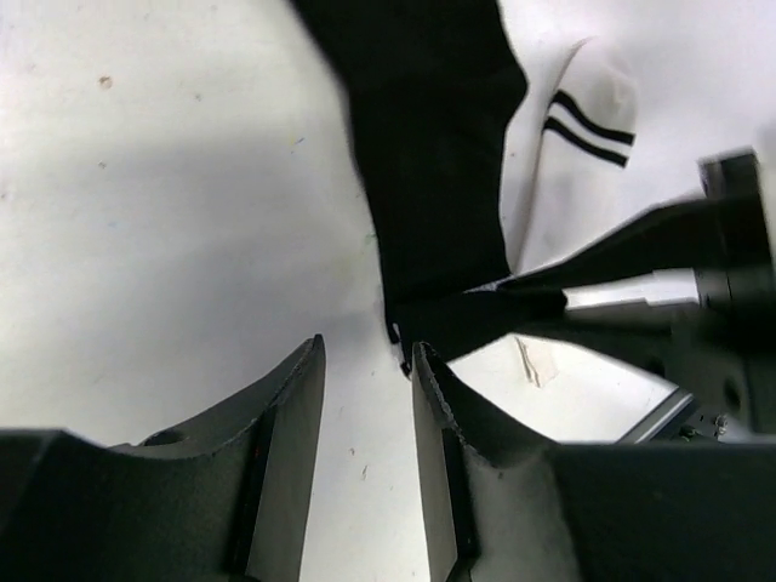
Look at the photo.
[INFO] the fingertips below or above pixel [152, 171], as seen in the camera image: Below.
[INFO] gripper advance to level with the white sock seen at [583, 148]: 6.2 in.
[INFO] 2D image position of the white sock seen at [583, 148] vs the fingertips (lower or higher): Higher.
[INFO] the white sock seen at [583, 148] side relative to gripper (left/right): Right.
